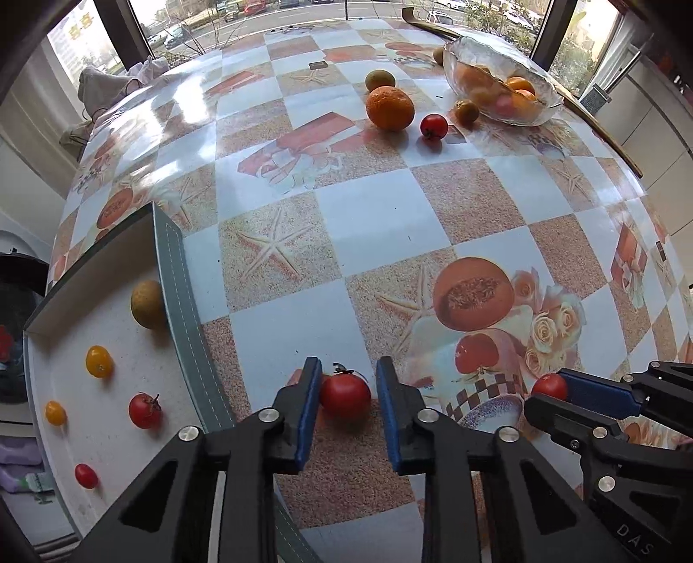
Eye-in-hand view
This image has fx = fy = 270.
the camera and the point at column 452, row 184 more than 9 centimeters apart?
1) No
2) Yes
2
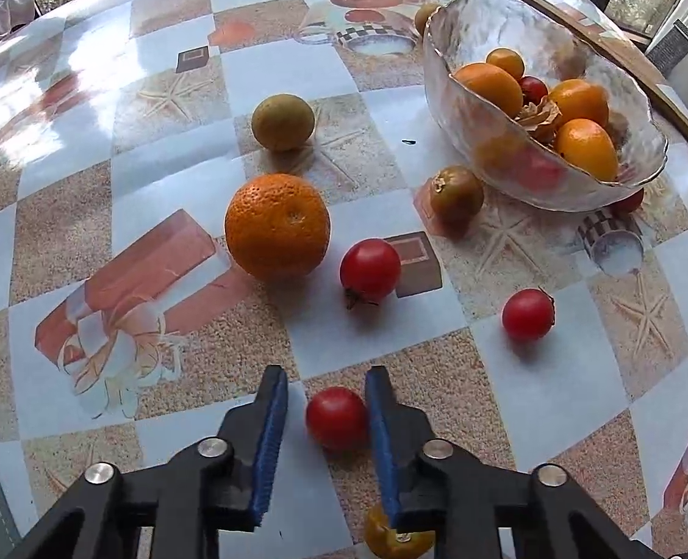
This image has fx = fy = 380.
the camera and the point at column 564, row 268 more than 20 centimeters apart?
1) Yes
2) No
2
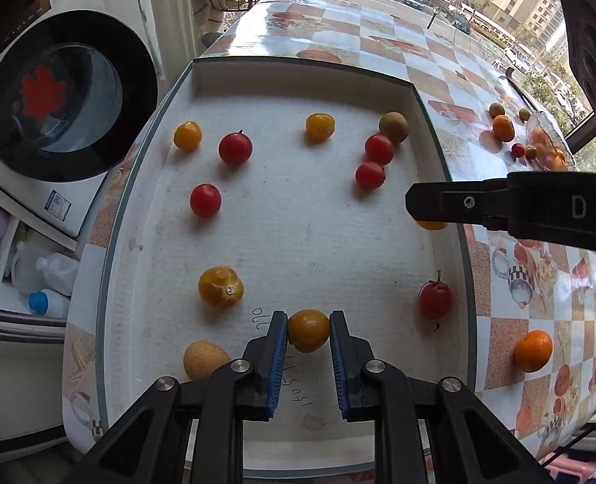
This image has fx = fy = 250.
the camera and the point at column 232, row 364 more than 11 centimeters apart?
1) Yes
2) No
2
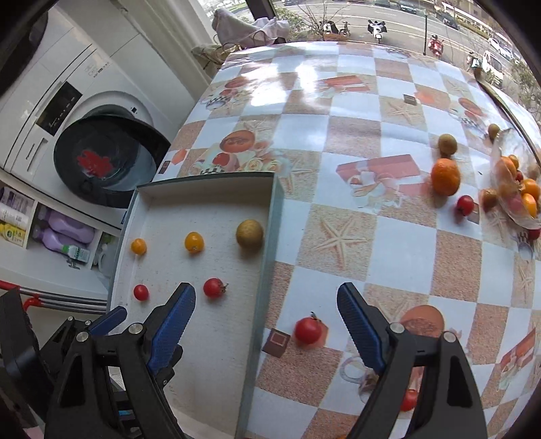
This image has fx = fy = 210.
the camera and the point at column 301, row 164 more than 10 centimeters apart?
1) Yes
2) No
1
